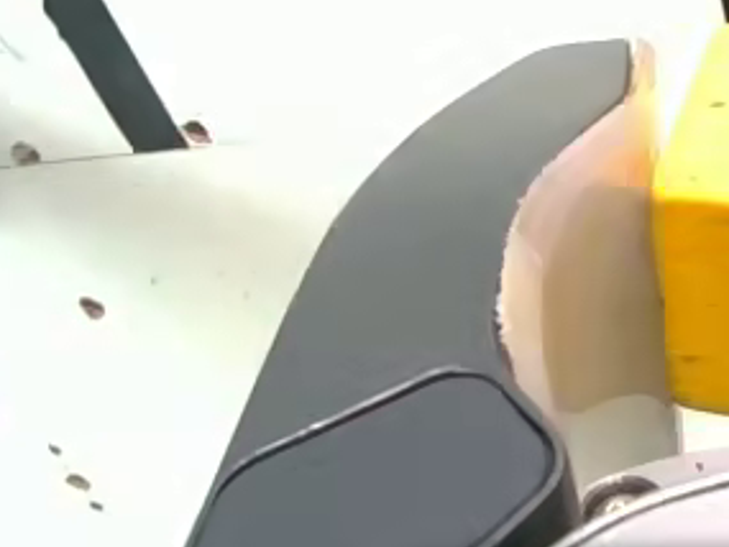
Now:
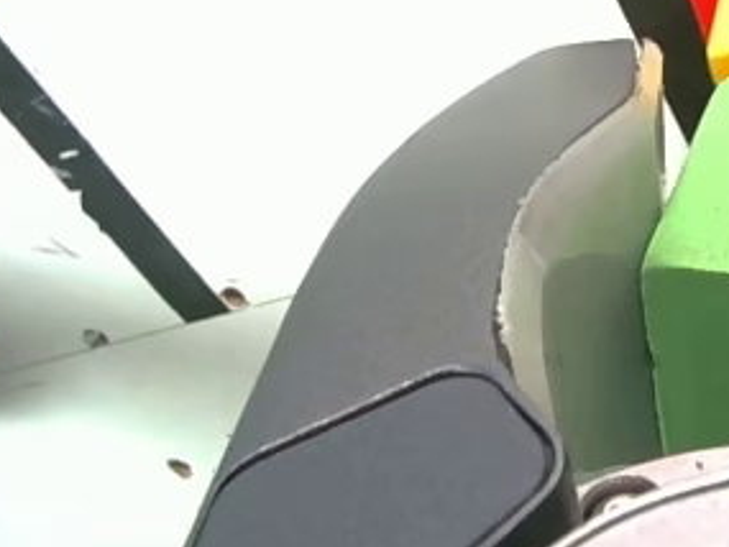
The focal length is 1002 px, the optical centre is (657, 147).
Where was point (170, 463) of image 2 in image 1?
[82, 302]
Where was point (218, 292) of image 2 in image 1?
[180, 125]
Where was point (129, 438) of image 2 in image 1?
[43, 271]
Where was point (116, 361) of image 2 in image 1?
[45, 184]
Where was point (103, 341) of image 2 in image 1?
[34, 158]
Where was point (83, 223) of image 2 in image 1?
[39, 24]
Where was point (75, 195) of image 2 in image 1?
out of view
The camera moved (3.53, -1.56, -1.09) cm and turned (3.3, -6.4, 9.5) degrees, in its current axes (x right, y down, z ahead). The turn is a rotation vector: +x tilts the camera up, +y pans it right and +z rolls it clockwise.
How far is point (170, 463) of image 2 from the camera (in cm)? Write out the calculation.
In image 1: (82, 302)
Lens distortion: small
Without the rotation = (82, 302) rotated by (-3.3, 6.4, -9.5) degrees = (252, 432)
Parallax in x = 252 - 170 = 82 px
Pixels from centre = 252 - 657 = -405 px
Depth = (focal length × move right - pixels from centre × move ahead) / parallax = (1002 × 3.53 - (-405) × (-1.09)) / 82 = (3537.06 - 441.45) / 82 = 3095.61 / 82 = 37.8 cm
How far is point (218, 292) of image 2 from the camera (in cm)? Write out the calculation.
In image 1: (180, 125)
Lens distortion: small
Without the rotation = (180, 125) rotated by (-3.3, 6.4, -9.5) degrees = (317, 249)
Parallax in x = 317 - 218 = 99 px
Pixels from centre = 317 - 657 = -340 px
Depth = (focal length × move right - pixels from centre × move ahead) / parallax = (1002 × 3.53 - (-340) × (-1.09)) / 99 = (3537.06 - 370.6) / 99 = 3166.46 / 99 = 32.0 cm
